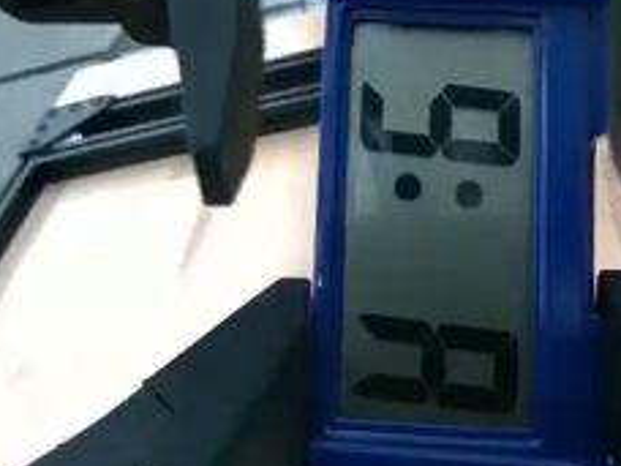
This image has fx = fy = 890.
How long would the grey number display be if I held it up to a ruler?
0.044 metres
What does the grey number display measure across?
0.021 metres
How far into the scene is the grey number display, counting from the camera?
0.097 metres
